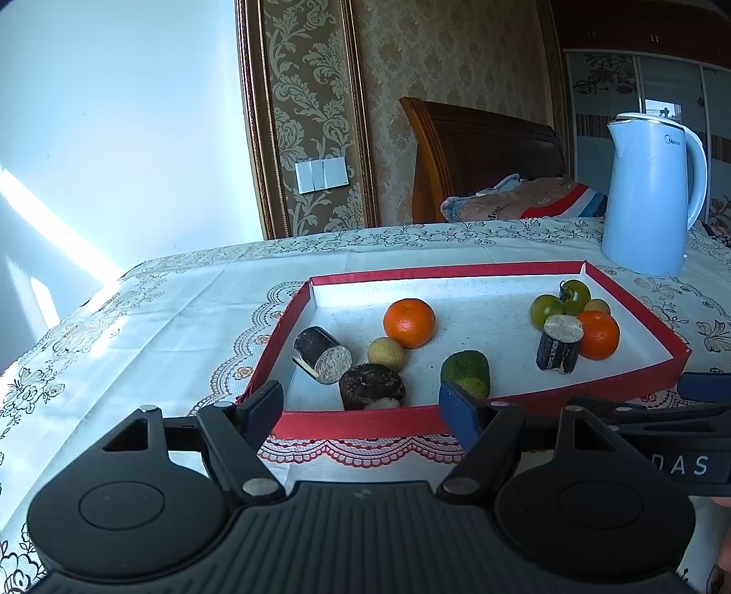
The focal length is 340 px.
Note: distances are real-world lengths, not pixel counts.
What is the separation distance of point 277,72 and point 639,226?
0.899 meters

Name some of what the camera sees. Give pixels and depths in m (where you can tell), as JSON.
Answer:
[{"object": "wooden headboard", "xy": [480, 156], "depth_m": 1.349}, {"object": "small yellow fruit", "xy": [386, 353], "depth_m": 0.243}, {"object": "light blue kettle", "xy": [651, 194]}, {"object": "red-rimmed tray", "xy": [366, 423], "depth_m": 0.184}]

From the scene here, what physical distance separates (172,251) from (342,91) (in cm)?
68.4

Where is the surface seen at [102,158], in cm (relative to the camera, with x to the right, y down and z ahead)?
(-62.0, -35.2, 59.2)

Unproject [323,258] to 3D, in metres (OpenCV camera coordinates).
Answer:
(-0.055, -0.068, 0.511)

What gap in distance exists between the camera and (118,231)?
681 millimetres

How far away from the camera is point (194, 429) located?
0.274ft

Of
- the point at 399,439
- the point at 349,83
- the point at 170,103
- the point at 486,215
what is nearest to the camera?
the point at 399,439

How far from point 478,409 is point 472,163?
4.691 ft

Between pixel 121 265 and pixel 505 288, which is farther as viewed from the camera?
pixel 121 265

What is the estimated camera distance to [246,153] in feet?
2.567

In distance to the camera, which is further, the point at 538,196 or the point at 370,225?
the point at 538,196

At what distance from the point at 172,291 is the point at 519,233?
0.589 m

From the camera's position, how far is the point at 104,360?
11.83 inches

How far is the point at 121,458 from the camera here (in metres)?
0.060

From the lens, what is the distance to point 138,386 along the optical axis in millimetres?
260

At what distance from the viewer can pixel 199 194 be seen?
781mm

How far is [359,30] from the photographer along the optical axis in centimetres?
91.2
